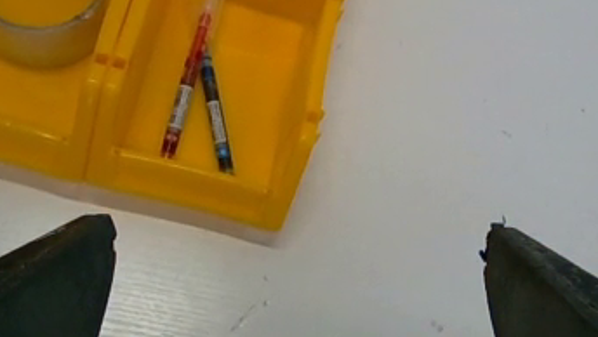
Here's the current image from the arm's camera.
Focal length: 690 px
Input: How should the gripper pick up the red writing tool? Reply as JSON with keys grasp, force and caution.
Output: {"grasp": "pinch across the barrel near the middle, fingers on either side of its long axis", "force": "light to moderate", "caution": "avoid hitting the bin walls or catching the darker pen next to it"}
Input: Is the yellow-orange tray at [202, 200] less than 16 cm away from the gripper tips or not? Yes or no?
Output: No
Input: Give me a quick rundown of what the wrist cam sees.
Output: Two yellow-orange plastic bins sit side by side at the upper left on a white surface. The right one holds a red pen and a dark pen with a blue tip, and the left one has a round, roll-like object partly in view. Two dark gripper fingers show at the lower left and right edges, and the surface has a few small marks.
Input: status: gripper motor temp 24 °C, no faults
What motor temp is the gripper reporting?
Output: 24 °C
